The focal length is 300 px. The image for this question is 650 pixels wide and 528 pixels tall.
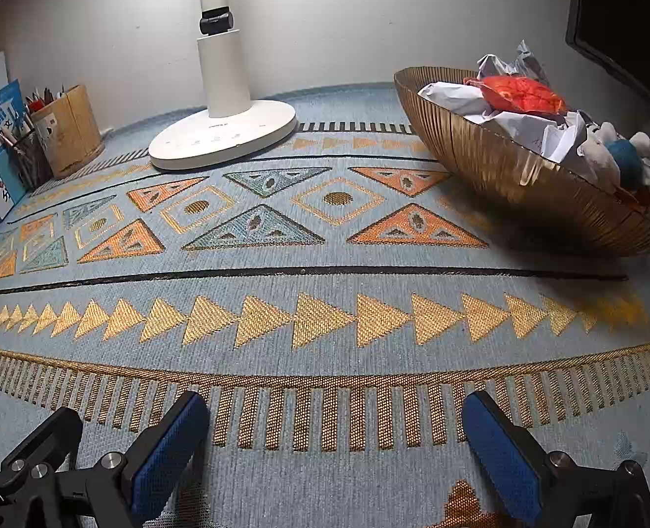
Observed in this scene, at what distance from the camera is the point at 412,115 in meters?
0.172

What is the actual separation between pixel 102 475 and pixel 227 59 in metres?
0.335

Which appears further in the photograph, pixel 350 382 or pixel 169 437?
pixel 350 382

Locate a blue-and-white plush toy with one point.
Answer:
(623,153)

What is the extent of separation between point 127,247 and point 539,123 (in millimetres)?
253

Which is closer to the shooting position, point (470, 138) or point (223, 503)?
point (223, 503)

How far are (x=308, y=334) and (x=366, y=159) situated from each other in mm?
165

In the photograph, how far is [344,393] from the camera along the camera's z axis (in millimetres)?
108

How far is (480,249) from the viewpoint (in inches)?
6.42

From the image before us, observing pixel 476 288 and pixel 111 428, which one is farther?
pixel 476 288

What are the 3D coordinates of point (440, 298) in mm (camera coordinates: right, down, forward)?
(56, 16, 139)

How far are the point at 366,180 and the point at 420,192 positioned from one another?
39 mm

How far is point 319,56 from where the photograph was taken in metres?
0.311

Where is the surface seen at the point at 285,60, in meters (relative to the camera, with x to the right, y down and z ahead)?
(-0.049, -0.255, 0.314)

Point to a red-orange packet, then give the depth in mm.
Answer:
(522, 94), 123 mm

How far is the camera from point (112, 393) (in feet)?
0.349

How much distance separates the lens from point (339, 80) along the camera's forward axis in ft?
1.094

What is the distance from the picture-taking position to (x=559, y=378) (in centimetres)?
10.4

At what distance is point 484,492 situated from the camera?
0.076m
